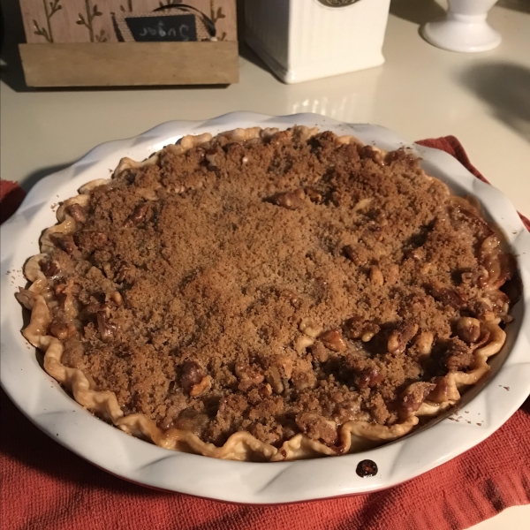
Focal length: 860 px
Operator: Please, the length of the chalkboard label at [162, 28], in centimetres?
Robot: roughly 4.9 centimeters
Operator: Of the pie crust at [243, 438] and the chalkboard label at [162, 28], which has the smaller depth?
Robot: the pie crust
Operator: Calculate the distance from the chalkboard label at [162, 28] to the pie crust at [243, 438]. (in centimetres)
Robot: roughly 35.2 centimeters
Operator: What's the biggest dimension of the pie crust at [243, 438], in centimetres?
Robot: roughly 21.6 centimeters
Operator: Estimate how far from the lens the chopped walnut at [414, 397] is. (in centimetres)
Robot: roughly 38.6 centimeters
